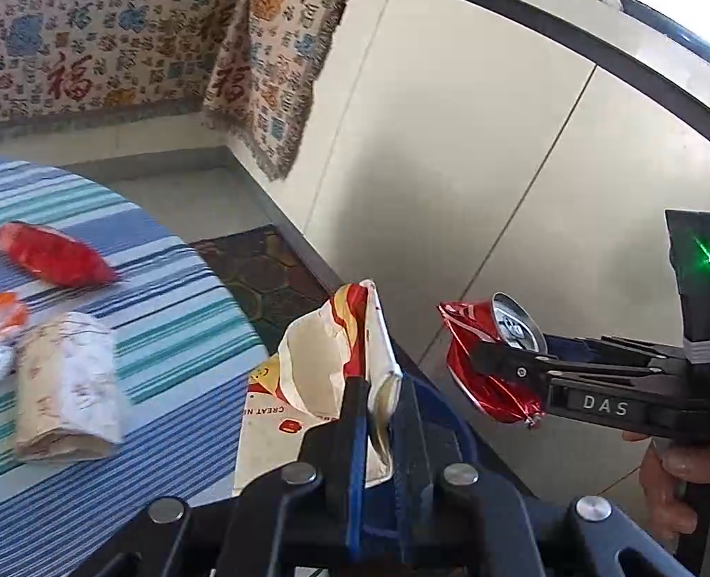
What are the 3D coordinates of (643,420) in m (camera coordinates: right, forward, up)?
(0.120, 0.143, -0.057)

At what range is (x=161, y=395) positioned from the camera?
249 millimetres

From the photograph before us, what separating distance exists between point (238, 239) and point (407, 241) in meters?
0.513

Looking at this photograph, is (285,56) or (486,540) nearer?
(486,540)

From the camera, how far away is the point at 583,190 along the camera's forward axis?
20.39 inches

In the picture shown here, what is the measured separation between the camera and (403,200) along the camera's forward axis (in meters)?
0.772

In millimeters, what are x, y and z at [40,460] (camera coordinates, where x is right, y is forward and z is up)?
(-183, 182, -100)

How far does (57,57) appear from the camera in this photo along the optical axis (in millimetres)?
677

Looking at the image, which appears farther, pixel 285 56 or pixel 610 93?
pixel 285 56

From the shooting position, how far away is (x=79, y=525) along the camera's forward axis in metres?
0.168

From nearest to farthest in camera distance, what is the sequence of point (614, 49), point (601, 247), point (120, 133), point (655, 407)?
point (655, 407), point (614, 49), point (601, 247), point (120, 133)

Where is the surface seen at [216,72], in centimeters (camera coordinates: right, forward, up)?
(-35.7, 94.0, 54.0)

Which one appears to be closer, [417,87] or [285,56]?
[417,87]

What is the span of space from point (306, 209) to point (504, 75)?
578 millimetres

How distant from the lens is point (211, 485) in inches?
8.58

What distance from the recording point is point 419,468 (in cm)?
7.9

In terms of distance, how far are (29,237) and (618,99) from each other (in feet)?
2.155

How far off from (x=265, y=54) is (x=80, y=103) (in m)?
0.474

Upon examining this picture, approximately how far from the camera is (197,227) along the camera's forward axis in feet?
3.528

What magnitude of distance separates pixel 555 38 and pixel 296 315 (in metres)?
0.774

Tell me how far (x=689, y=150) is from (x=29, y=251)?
69.3cm

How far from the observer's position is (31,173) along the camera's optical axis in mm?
347

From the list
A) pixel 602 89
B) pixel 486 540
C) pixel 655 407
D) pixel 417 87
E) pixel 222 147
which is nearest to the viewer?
pixel 486 540
